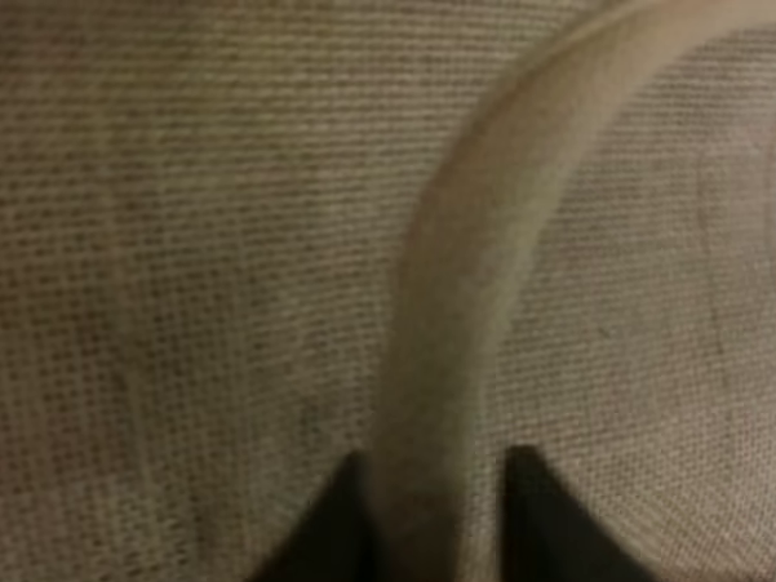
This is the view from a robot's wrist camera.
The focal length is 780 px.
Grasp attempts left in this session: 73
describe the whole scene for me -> A pale, curved, tube-like object runs from the bottom of the view up toward the top right, over a brown woven cloth. Two dark, blurry gripper tips sit at the bottom edge on either side of it. The image is soft and a bit dim, especially toward the left.
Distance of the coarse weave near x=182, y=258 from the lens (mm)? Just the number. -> 130
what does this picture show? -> A close-up of a smooth beige curved object over burlap-like fabric, with dark gripper tips at the bottom.
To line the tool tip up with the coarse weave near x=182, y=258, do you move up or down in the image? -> up
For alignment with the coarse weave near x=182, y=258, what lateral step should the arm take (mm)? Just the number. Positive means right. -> -43
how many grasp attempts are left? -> 73 attempts
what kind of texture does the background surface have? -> It has a coarse woven texture, like burlap.
